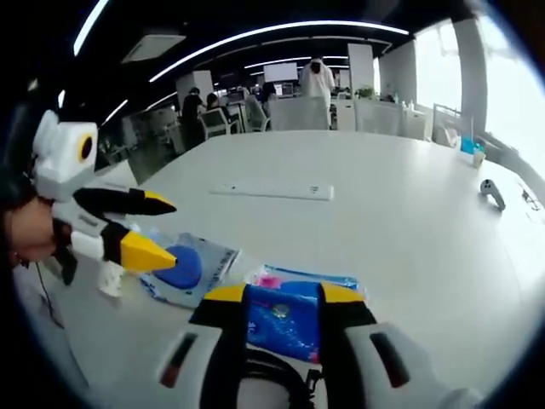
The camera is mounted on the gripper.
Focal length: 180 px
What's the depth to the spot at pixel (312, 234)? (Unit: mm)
284 mm.

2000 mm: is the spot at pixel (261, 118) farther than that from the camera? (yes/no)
Yes

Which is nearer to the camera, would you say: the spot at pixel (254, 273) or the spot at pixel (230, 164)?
It looks like the spot at pixel (254, 273) is nearer.

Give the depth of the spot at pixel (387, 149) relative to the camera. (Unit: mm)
Depth: 563 mm.

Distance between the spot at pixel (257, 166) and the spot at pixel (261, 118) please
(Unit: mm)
Straight line: 2265 mm.

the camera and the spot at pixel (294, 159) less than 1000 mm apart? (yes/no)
Yes

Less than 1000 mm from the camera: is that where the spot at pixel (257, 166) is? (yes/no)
Yes

